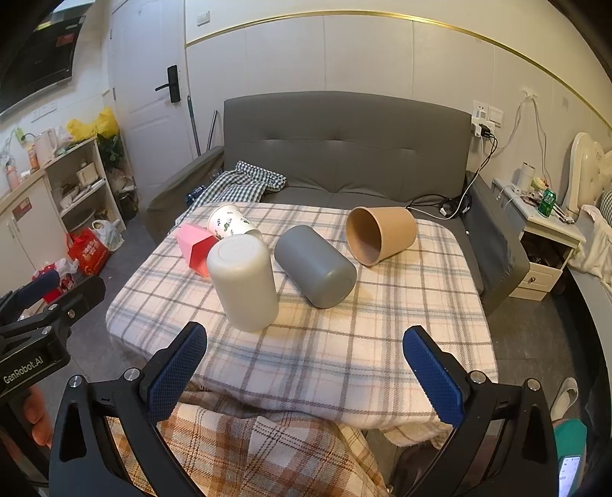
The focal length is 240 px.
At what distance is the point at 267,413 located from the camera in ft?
0.672

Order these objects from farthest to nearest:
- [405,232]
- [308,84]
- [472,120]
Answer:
[308,84]
[472,120]
[405,232]

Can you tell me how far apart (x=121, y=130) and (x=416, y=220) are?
2.150 meters

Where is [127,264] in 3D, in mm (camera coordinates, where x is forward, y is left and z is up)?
(1160, 1112, -51)

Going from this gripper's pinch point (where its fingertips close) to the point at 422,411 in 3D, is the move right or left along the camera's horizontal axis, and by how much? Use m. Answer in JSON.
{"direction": "right", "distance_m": 0.120}

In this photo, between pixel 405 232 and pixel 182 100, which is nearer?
pixel 405 232

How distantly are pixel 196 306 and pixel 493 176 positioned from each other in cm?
131.7

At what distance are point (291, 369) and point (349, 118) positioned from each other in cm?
93.9

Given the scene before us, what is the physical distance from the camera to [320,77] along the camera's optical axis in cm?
83.9

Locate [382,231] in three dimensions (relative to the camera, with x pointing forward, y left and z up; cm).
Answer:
(30.5, -10.3, 3.3)

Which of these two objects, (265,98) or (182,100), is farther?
(182,100)

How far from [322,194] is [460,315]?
805 millimetres

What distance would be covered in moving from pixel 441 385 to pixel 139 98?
1961mm

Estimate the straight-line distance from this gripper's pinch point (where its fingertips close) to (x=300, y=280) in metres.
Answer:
0.159

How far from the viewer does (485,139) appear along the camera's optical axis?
2.486 feet

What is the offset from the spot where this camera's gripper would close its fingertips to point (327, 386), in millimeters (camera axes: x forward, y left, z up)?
(89, -21, -98)

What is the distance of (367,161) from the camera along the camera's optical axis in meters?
0.910

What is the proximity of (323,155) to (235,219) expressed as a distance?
724 mm

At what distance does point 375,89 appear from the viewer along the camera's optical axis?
2.671 ft

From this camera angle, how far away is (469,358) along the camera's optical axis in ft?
0.725

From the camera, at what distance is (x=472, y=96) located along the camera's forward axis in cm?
66.2

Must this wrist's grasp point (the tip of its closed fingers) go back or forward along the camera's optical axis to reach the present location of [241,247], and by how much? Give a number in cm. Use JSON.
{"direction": "forward", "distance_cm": 10.8}

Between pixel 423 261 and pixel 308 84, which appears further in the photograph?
pixel 308 84

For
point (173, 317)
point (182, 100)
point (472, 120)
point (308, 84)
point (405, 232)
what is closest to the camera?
point (173, 317)

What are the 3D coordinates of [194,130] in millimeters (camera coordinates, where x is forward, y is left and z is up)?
(1047, 605, 682)

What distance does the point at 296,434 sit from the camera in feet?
0.475

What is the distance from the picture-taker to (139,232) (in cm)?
143.2
